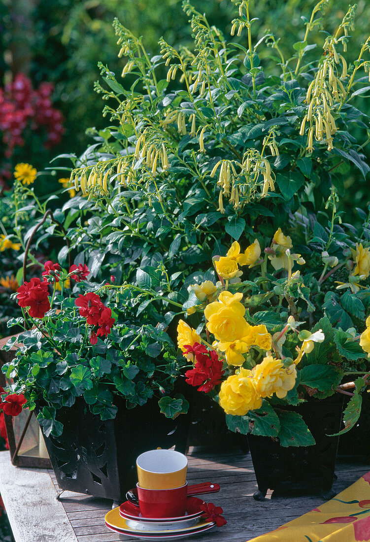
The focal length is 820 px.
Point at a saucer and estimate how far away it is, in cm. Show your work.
Location: (151, 533)
Endpoints: (106, 525), (213, 525)
Span in the image = 213 − 106 = 107 px
Real span ≈ 16.3 cm
Distance from the camera = focal length × real span ÷ span in the image = 820 × 16.3 ÷ 107 = 124.9 cm
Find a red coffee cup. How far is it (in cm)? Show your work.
Location: (162, 502)
Endpoints: (139, 503), (185, 501)
Span in the image = √((185 − 139)² + (503 − 501)²) = 46 px
Real span ≈ 7.2 cm
Distance from the camera = focal length × real span ÷ span in the image = 820 × 7.2 ÷ 46 = 128.3 cm
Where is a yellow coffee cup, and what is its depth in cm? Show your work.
Location: (161, 469)
Endpoints: (137, 470), (186, 468)
Span in the image = √((186 − 137)² + (470 − 468)²) = 49 px
Real span ≈ 7.7 cm
Distance from the camera = focal length × real span ÷ span in the image = 820 × 7.7 ÷ 49 = 128.9 cm
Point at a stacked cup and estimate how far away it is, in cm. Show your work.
Location: (162, 483)
Endpoints: (161, 449), (163, 517)
Span in the image = √((163 − 161)² + (517 − 449)²) = 68 px
Real span ≈ 10.4 cm
Distance from the camera = focal length × real span ÷ span in the image = 820 × 10.4 ÷ 68 = 125.4 cm
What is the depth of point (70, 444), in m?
1.381
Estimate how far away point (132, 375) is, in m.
1.322
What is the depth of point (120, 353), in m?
1.356
